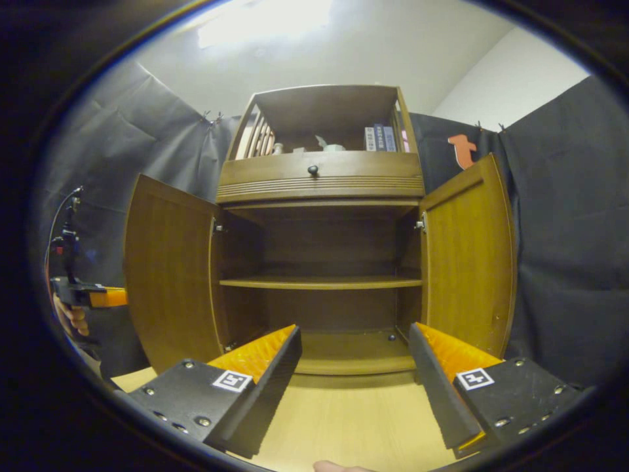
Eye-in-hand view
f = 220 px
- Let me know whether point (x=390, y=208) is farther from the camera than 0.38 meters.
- yep
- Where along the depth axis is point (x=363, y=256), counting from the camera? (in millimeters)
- 813 millimeters
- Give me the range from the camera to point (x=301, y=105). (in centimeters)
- 74.6 centimeters
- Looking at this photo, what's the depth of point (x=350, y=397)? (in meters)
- 0.412 meters
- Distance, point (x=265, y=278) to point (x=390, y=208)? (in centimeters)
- 43.4 centimeters
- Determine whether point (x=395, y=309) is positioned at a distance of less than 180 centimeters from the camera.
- yep
